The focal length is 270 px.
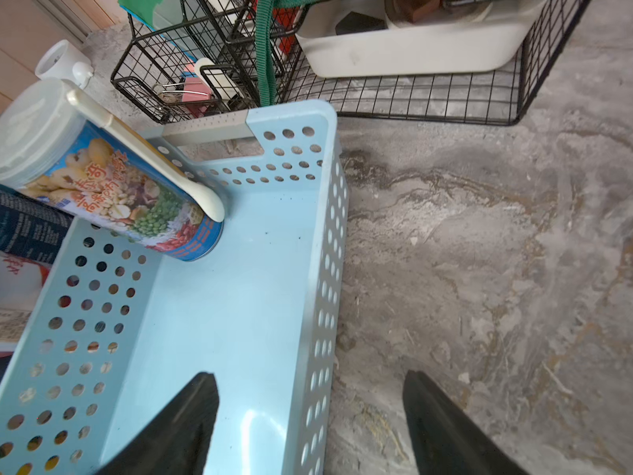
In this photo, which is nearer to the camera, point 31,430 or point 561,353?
point 561,353

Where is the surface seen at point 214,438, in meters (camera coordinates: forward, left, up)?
(0.202, 0.078, -0.142)

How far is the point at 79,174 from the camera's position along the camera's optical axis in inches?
5.91

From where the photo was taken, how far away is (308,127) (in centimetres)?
18.2

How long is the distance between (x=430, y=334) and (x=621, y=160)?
163 millimetres

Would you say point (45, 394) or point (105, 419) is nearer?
point (45, 394)

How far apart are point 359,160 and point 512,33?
0.13 metres

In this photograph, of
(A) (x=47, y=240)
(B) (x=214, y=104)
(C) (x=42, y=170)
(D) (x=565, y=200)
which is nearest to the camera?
(C) (x=42, y=170)

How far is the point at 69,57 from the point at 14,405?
23.30 inches

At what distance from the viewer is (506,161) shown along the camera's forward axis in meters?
0.20

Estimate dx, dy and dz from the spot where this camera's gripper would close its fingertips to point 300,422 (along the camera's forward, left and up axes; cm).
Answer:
(2.0, 0.6, -2.5)

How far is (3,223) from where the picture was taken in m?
0.20

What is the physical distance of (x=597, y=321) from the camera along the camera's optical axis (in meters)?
0.15

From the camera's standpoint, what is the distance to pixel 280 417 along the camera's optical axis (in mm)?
192

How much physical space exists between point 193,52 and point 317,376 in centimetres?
36.5

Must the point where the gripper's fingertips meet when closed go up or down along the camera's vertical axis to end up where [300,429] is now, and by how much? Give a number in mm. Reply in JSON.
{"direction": "down", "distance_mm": 29}

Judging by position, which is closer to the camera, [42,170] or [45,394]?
[42,170]

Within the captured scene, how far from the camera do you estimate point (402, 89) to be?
0.25 meters

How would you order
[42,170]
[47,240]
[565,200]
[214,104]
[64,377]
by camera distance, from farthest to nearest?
1. [214,104]
2. [47,240]
3. [64,377]
4. [565,200]
5. [42,170]

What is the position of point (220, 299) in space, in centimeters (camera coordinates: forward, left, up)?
(24.2, 8.7, -5.2)

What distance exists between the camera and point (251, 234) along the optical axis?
25.4 centimetres

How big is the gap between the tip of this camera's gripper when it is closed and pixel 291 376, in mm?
115

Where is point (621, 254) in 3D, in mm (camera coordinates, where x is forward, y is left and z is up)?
(160, -181, -9)

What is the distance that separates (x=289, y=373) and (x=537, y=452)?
0.15m

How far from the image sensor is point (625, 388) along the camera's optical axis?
0.465ft

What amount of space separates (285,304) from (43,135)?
0.18 meters

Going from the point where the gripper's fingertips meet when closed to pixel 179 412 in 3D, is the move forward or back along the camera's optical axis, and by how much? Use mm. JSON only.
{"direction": "back", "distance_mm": 22}
